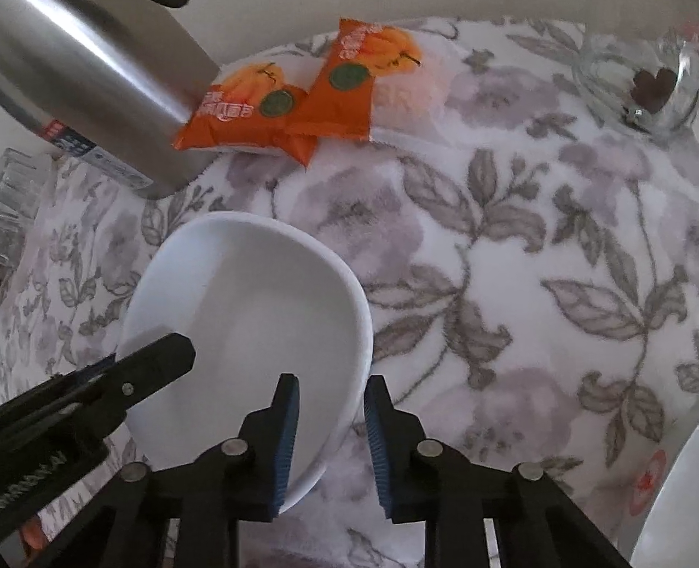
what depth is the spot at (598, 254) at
approximately 13.5 centimeters
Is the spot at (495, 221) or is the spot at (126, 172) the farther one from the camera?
the spot at (126, 172)
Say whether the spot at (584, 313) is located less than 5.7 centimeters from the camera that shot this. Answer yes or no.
no
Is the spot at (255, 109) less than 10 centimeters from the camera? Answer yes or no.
no
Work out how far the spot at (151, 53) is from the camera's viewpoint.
approximately 14.3 centimeters
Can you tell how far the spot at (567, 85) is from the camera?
approximately 16.0 centimeters
